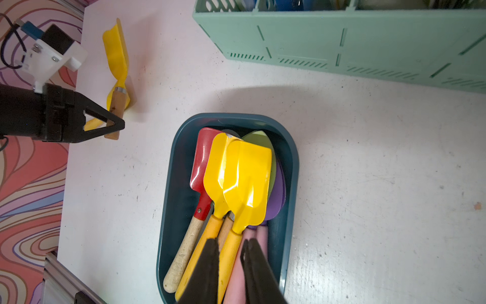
<question>If sunlight bounced off a mirror at the red shovel and landed on the brown wooden handle near (119, 97), which way in the frame would the reflected light travel, right or left?</question>
<answer>left</answer>
<question>Suppose the picture is mirrored left-to-right. Is the brown wooden handle near (119, 97) then to the left or right of the yellow handle near (215, 222)?</question>
<answer>right</answer>
<question>Would you agree or disagree with calling it a mistake to say the red shovel is right of the gripper from the camera's view?</question>
<answer>agree</answer>
<question>With image rows numbered from the top starting at zero, is the row number of the yellow handle near (215, 222) smaller than that of the red shovel?</question>
<answer>no</answer>
